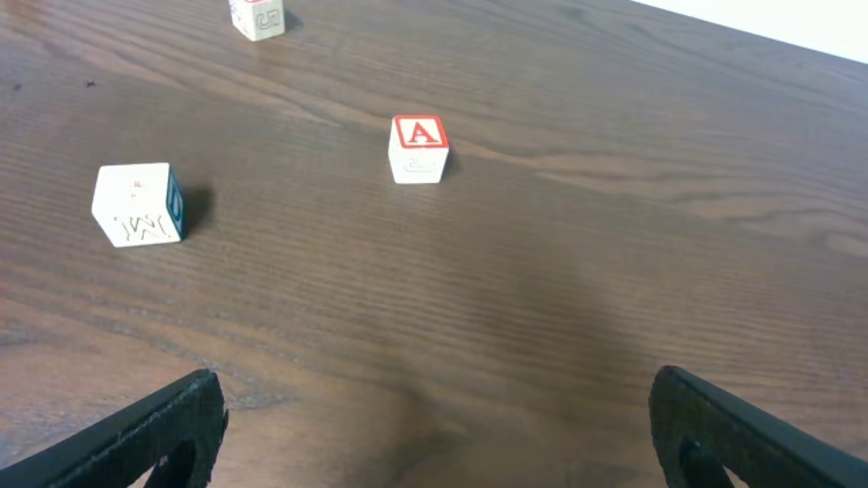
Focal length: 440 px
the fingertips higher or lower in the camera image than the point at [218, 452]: higher
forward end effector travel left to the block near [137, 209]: 4.6 in
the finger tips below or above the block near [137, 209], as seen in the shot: below
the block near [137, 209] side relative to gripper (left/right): left
